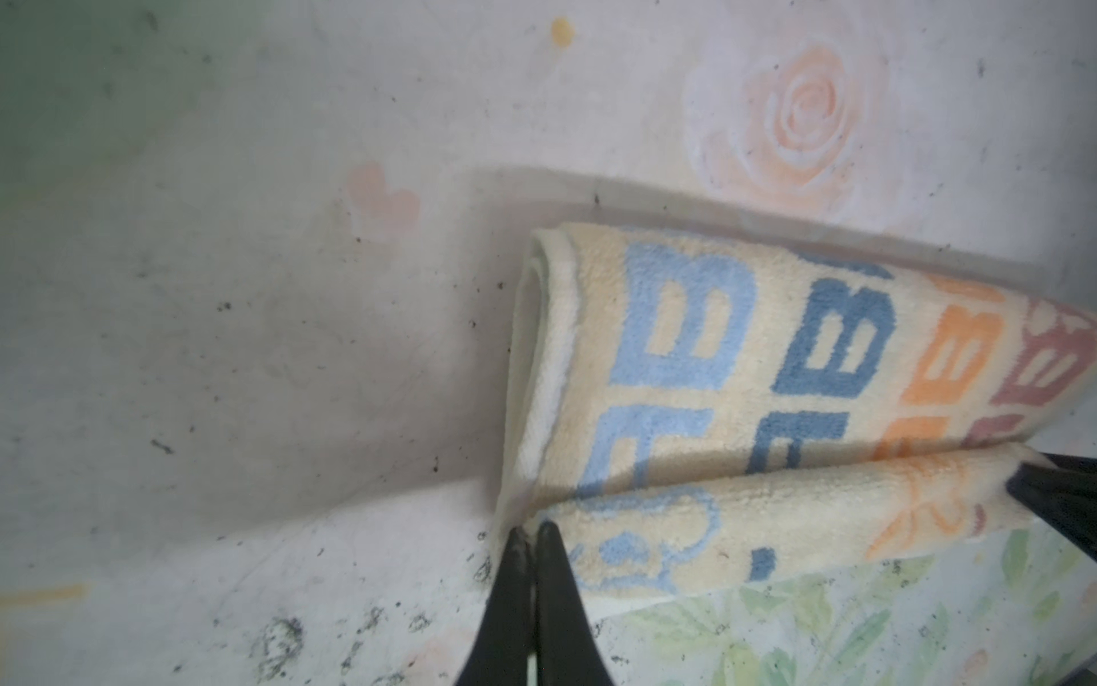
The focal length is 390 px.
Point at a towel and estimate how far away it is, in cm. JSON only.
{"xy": [752, 394], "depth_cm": 11.3}
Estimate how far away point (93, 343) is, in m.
0.08
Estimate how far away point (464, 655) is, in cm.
12.5
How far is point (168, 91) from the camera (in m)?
0.08
